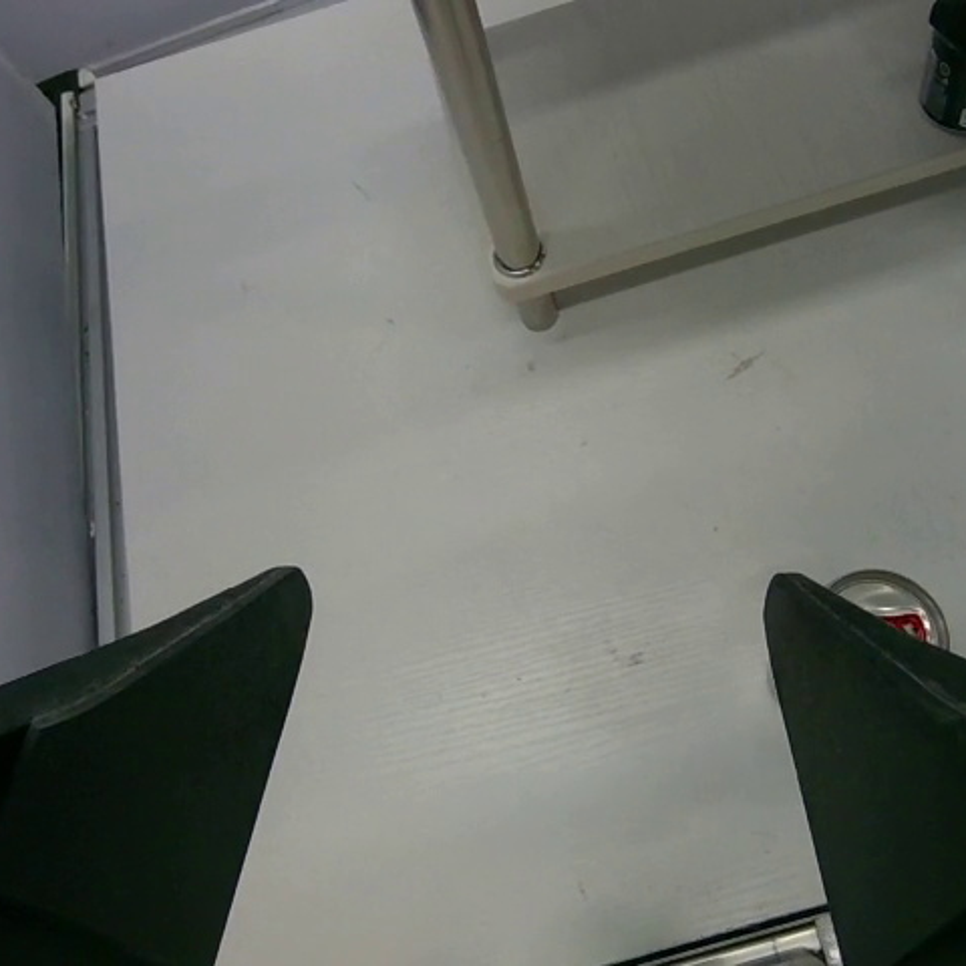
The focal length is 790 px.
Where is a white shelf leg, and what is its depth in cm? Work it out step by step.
Position in the image: (473, 121)
Opposite edges: (458, 142), (508, 126)
Apparent size = √((508 − 458)² + (142 − 126)²) = 52 px
Real size ≈ 2.3 cm
Depth = focal length × real size / apparent size = 790 × 2.3 / 52 = 34.9 cm
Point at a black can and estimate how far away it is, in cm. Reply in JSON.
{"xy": [960, 101], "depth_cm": 41.0}
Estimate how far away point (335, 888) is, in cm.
40.8
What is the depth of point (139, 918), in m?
0.093
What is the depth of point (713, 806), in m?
0.394
